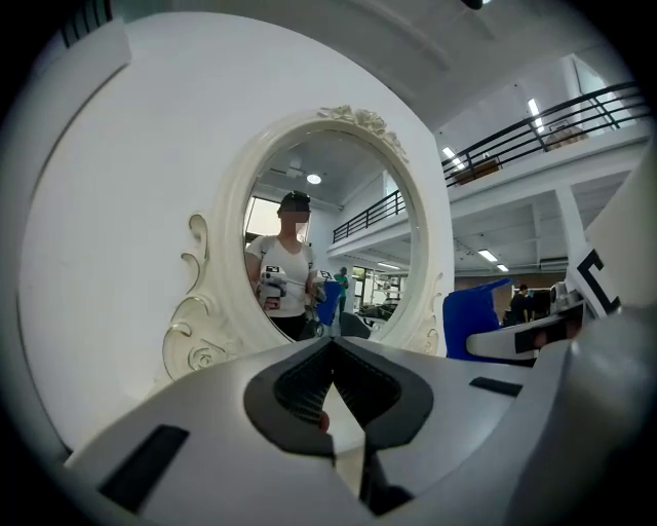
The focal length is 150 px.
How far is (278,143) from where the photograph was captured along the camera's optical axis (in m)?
0.26

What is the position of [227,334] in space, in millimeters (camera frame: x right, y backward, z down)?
(-157, -200, 113)

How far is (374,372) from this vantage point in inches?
2.53

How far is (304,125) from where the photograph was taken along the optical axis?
0.919 feet

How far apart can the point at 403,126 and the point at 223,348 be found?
894 millimetres

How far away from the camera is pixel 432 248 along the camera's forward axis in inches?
15.83

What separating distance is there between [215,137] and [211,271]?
10.02 inches

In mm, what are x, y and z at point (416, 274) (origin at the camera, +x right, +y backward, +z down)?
(246, -405, 39)

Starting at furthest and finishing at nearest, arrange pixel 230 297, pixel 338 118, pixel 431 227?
pixel 431 227 → pixel 338 118 → pixel 230 297

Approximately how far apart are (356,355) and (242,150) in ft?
1.13

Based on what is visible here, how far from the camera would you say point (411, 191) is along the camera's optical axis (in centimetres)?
41.4

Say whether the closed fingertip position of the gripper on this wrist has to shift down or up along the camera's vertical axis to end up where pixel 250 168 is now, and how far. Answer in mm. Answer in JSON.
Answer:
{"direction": "up", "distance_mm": 214}

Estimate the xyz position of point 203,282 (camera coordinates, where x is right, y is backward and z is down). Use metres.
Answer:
(-0.189, -0.194, 0.032)

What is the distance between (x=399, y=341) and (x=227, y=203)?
1.509 feet

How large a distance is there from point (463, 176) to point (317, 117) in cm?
281.8

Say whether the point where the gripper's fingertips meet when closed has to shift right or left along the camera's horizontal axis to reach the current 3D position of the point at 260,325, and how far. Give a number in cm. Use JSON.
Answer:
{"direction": "left", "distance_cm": 11.6}

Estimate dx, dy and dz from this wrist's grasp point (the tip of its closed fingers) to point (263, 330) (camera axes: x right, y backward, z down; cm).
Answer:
(-11.2, -11.1, 5.6)

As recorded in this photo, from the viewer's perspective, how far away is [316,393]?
0.270 ft

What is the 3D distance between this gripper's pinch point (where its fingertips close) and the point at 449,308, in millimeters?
137

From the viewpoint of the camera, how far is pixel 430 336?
390 mm

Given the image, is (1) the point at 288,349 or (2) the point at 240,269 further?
(2) the point at 240,269

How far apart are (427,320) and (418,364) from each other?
41.5 cm

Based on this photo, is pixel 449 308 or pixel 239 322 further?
pixel 239 322

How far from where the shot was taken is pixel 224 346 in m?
0.20

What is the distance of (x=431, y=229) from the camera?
1.341 ft

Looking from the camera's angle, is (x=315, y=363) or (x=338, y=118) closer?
(x=315, y=363)

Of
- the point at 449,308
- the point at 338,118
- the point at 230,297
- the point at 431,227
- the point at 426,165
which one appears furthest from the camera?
the point at 426,165
